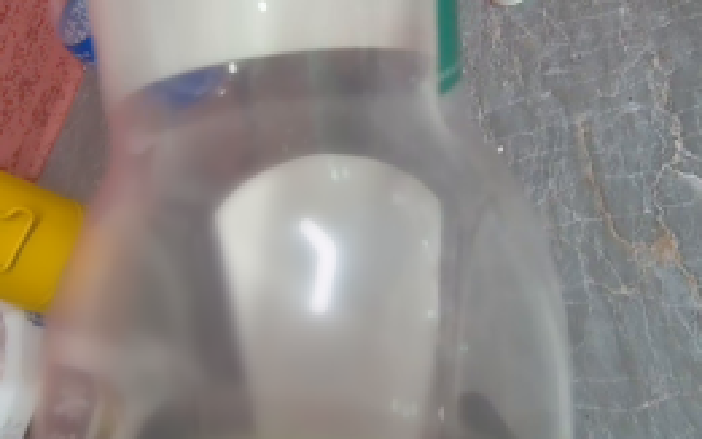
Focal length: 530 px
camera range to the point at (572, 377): 251 mm
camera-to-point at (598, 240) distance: 259 mm
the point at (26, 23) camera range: 555 mm
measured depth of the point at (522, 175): 285 mm
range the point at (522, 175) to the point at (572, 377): 91 mm
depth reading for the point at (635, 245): 250 mm
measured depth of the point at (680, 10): 267 mm
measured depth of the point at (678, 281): 239 mm
